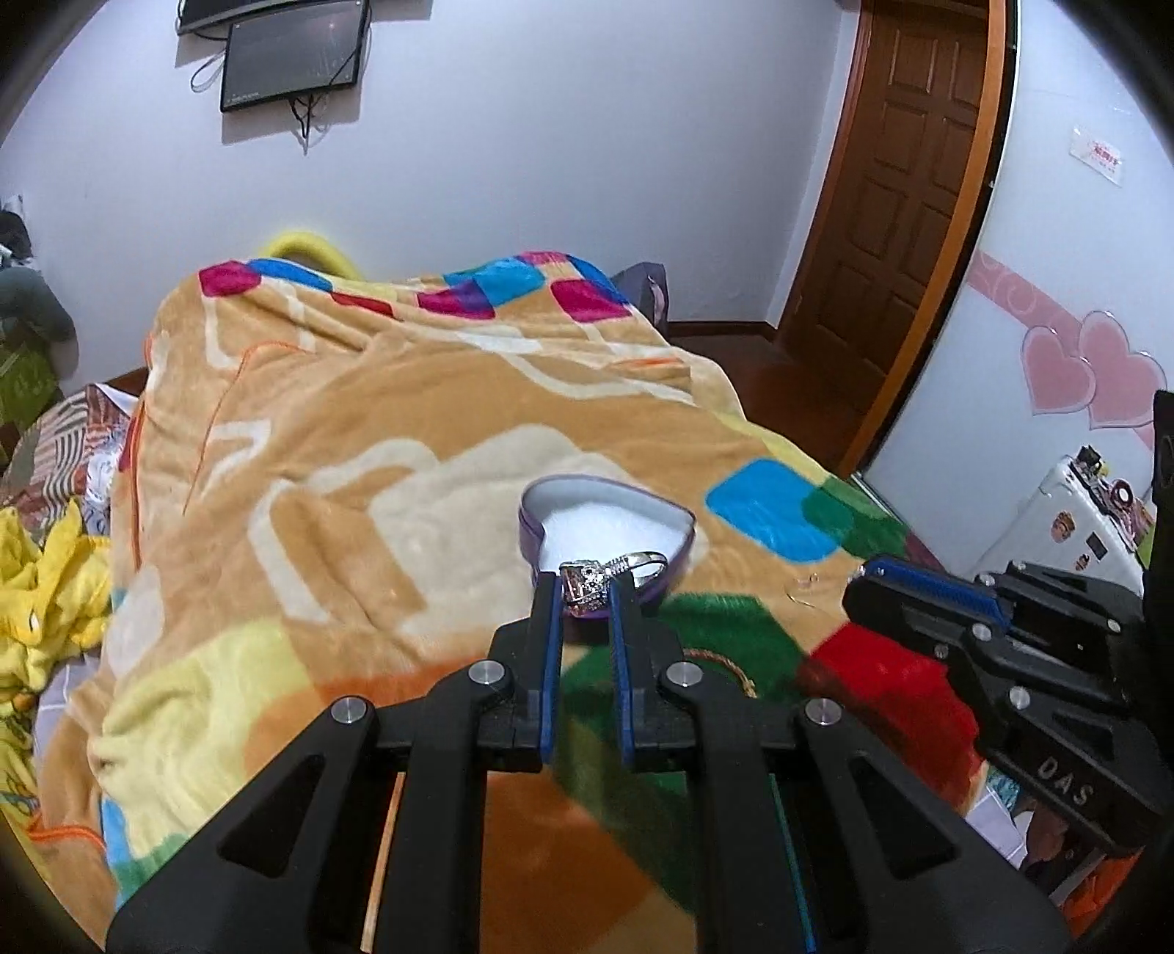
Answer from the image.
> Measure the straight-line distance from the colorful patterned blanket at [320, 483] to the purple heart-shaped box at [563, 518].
168mm.
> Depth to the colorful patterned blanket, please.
268mm.
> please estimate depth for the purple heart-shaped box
269mm.
